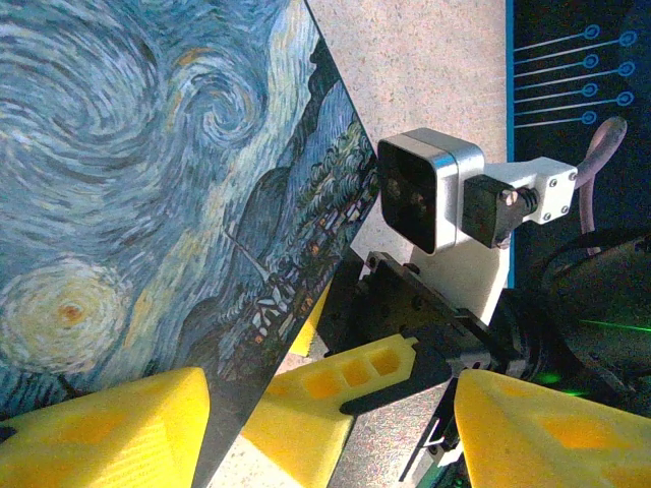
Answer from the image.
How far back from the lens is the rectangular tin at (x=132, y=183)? 8.6 cm or so.
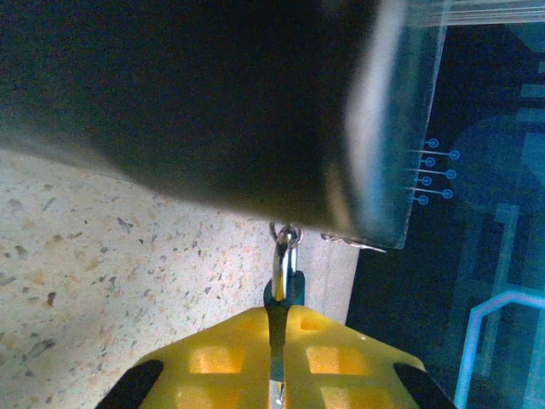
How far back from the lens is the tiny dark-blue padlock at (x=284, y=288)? 9.6 cm or so.
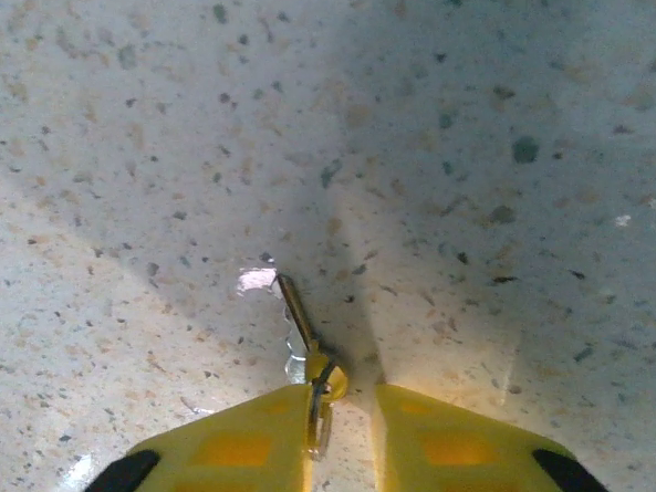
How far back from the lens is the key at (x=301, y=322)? 8.4 cm or so.
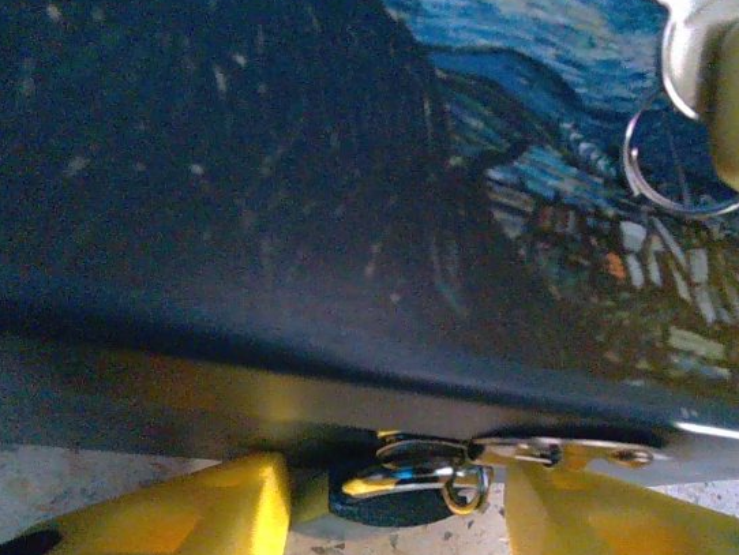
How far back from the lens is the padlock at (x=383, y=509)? 8.4 cm or so.
